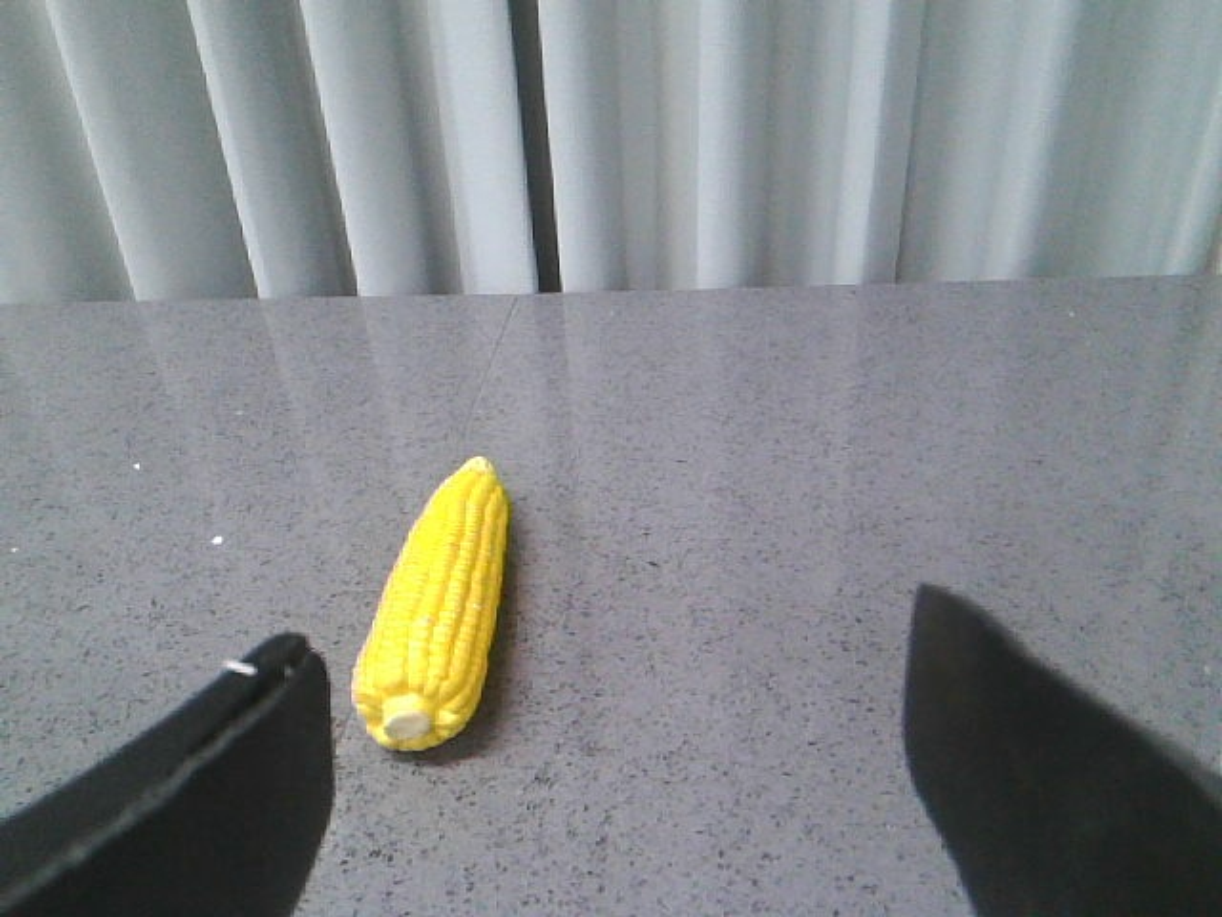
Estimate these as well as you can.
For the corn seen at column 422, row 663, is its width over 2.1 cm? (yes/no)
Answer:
Yes
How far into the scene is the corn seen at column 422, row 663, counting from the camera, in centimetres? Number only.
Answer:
35.0
